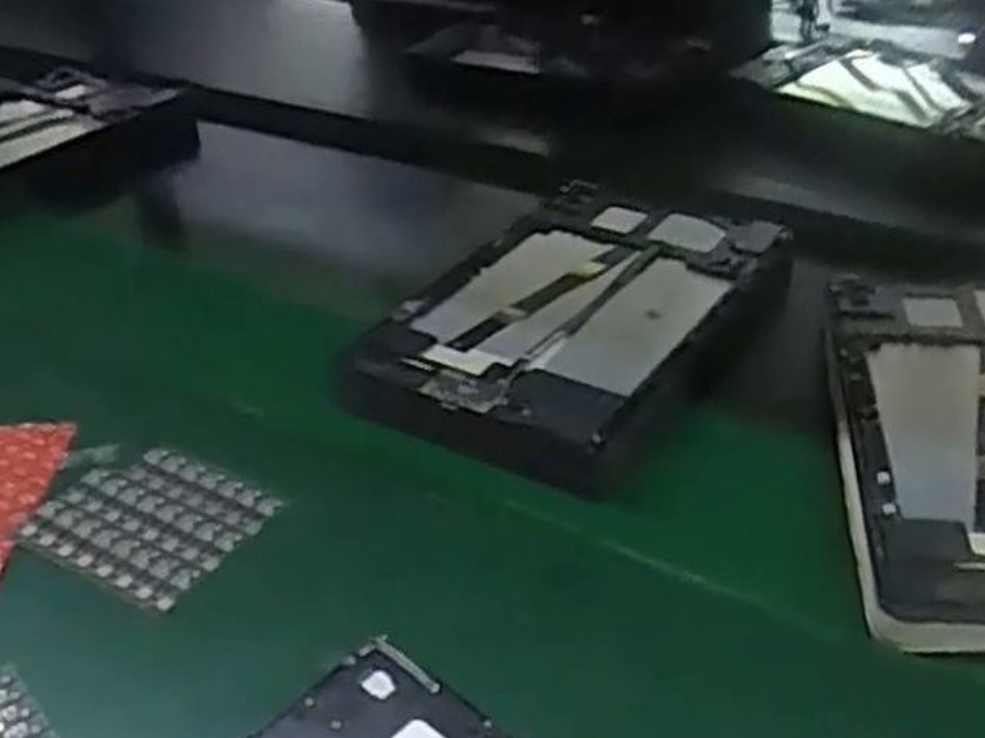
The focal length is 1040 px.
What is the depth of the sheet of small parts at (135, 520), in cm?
46.0
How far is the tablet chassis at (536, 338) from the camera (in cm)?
56.5
